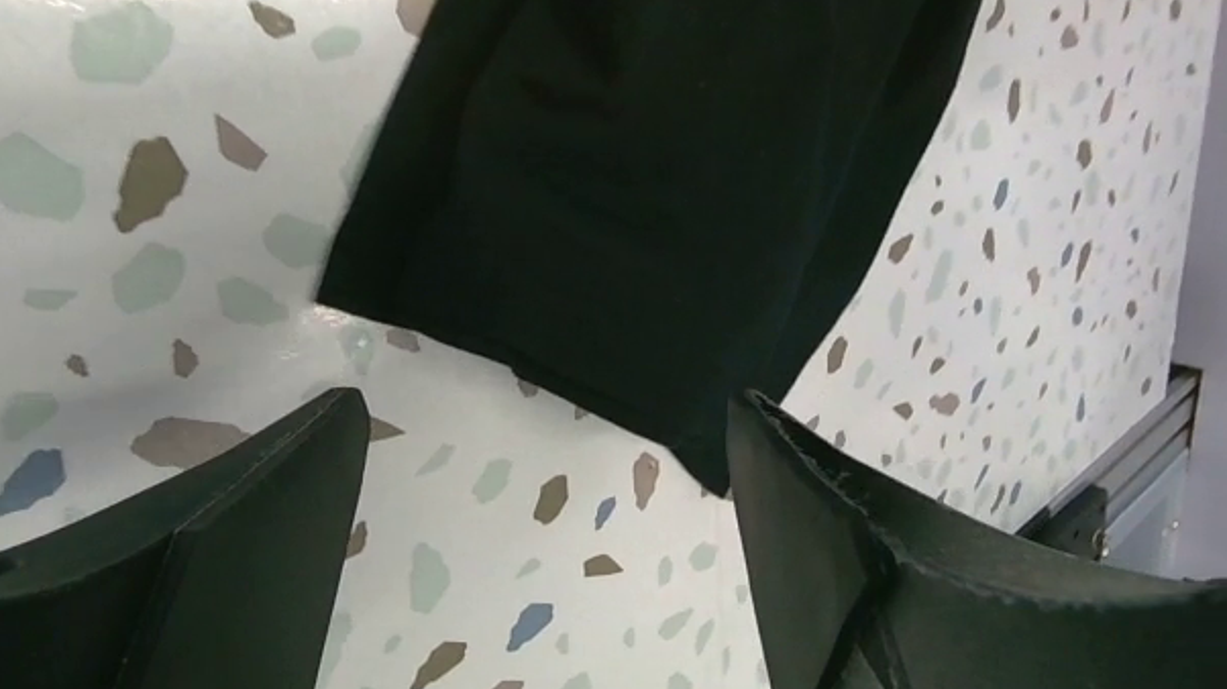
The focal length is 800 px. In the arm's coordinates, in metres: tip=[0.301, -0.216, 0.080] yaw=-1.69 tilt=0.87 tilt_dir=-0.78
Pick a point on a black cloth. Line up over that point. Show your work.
Black cloth: at (671, 94)
Spot straight below the gripper: (399, 330)
Gap right in the image ≈ 0.072 m
Gap up in the image ≈ 0.059 m
Image right, in the arm's axes = (cos(yaw), sin(yaw)) = (cos(-1.69), sin(-1.69)) = (-0.119, -0.993)
Image up, in the arm's axes = (-sin(yaw), cos(yaw)) = (0.993, -0.119)
Move = gap right × image right + gap up × image up = 0.072 × (-0.119, -0.993) + 0.059 × (0.993, -0.119) = (0.050, -0.079) m
Goal = tip + move = (0.301, -0.216) + (0.050, -0.079) = (0.351, -0.295) m
Length of the move = √(0.050² + (-0.079)²) = 0.093 m
Lined up to begin with (within 0.02 m)? 0.093 ≥ 0.02, so no
